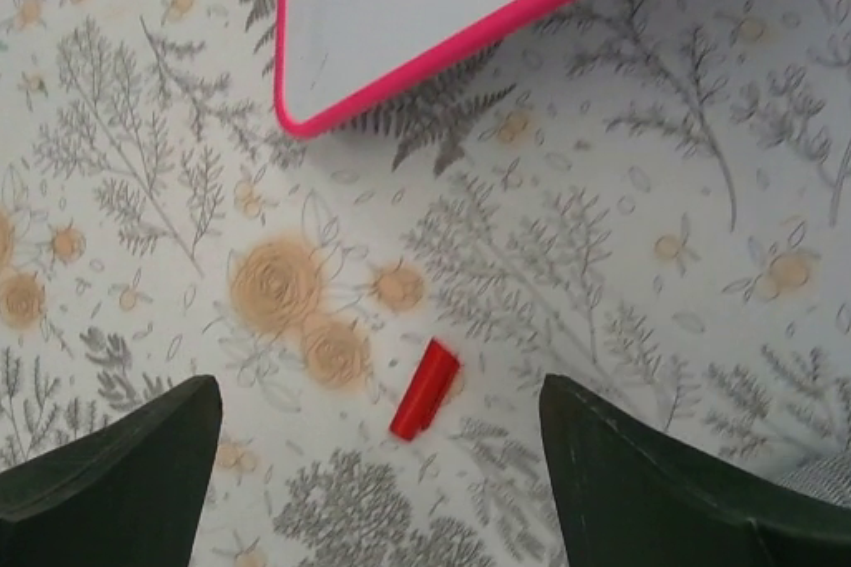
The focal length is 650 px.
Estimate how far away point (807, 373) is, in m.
0.230
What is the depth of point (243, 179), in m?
0.300
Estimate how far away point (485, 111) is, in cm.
27.2
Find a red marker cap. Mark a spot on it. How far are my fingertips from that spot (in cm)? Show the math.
Where the fingertips would meet: at (379, 389), depth ~ 14.9 cm
Red marker cap: at (438, 368), depth ~ 25.7 cm
Ahead = object depth - fingertip depth = 25.7 - 14.9 = 10.8 cm
Right of the fingertips ~ 2.2 cm
Down from the fingertips ~ 0.6 cm
Straight-line distance = sqrt(ahead**2 + right**2 + down**2) = sqrt(10.8**2 + 2.2**2 + 0.6**2) = 11.0 cm
